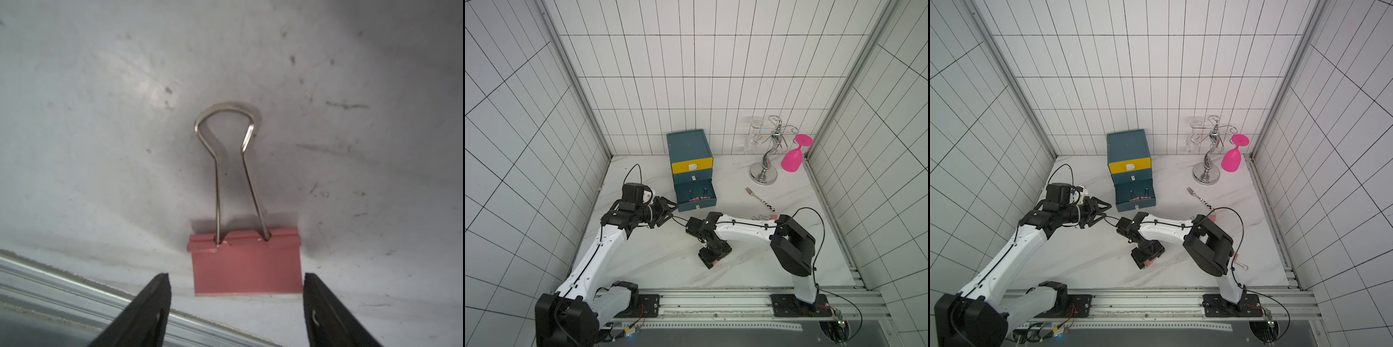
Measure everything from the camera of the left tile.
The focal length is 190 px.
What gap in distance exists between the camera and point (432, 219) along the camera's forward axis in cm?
7.9

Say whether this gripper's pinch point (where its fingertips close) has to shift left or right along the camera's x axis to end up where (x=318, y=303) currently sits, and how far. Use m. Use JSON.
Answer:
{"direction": "right", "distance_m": 0.032}

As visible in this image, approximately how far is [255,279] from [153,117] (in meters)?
0.08

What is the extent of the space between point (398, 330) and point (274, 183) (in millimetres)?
170

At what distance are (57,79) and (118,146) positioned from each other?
2.4cm

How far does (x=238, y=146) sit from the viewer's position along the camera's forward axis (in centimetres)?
6.8

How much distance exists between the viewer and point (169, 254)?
0.350 feet

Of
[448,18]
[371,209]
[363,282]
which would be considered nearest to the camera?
[448,18]

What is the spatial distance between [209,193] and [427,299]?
150 mm

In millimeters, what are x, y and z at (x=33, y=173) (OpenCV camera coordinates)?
(-80, 0, 81)

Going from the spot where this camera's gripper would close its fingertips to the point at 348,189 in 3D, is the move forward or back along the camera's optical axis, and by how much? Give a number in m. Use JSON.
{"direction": "back", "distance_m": 0.020}

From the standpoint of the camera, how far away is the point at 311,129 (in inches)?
2.45

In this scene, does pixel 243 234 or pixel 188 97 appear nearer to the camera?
pixel 188 97

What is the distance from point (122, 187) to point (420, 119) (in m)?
0.11

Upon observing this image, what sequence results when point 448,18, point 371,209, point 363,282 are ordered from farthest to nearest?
1. point 363,282
2. point 371,209
3. point 448,18

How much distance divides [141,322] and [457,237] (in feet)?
0.45

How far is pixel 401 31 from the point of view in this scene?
0.05m

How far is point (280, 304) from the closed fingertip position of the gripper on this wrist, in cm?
5.8

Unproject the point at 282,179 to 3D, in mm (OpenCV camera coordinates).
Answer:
(20, 2, 74)

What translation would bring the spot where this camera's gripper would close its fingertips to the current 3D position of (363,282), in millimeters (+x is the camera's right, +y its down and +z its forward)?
(73, 8, 15)

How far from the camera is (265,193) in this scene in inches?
3.10

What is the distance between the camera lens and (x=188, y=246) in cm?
9.6

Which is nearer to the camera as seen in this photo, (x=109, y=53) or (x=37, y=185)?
(x=109, y=53)

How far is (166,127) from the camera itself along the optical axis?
0.216ft

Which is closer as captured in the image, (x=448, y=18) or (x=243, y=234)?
(x=448, y=18)

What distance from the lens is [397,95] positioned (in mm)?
55

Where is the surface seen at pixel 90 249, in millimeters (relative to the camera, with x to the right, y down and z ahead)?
(-78, 39, 110)
